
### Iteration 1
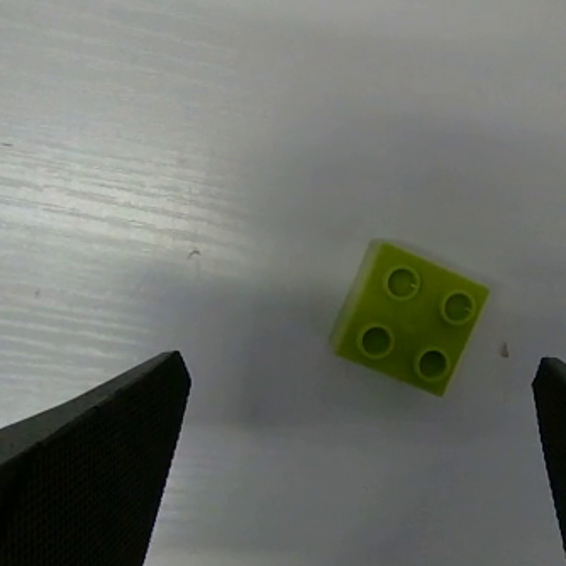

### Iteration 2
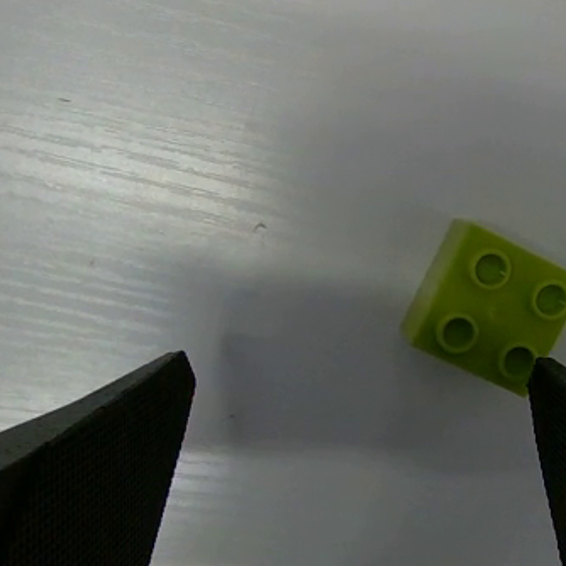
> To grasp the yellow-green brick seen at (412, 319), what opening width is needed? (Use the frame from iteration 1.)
approximately 0.034 m
